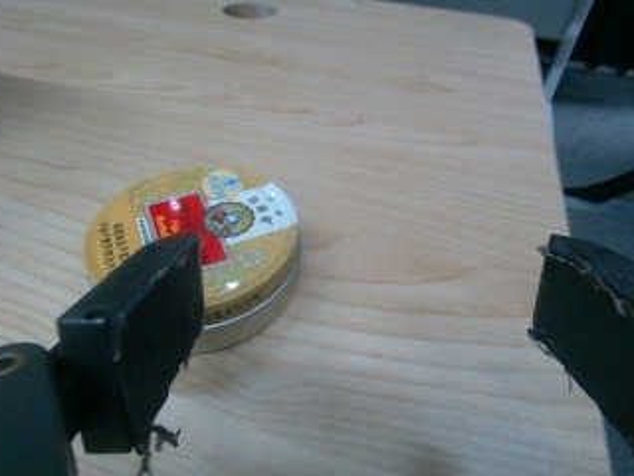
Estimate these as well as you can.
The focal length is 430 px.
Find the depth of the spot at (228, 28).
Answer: 13.6 inches
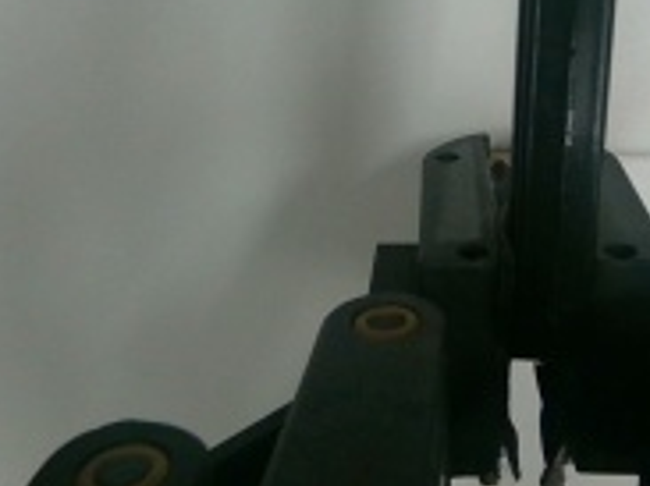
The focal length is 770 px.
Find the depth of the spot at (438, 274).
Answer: 3.3 inches
